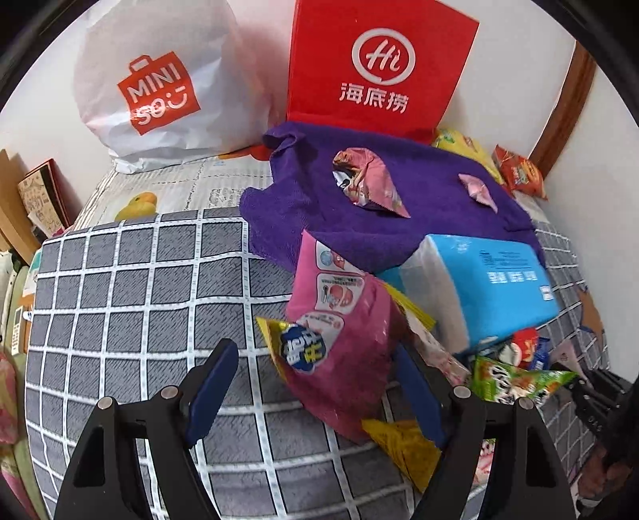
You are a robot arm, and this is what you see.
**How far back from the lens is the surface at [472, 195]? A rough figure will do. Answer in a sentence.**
I'd estimate 12 inches.

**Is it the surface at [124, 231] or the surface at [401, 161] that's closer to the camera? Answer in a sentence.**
It's the surface at [124, 231].

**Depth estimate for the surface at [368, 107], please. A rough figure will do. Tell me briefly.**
Approximately 11 inches.

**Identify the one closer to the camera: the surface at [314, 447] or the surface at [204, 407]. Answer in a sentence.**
The surface at [204, 407] is nearer.

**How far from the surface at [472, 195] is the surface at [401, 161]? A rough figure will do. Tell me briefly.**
Looks like 5 inches.

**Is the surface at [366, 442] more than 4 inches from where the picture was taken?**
Yes.

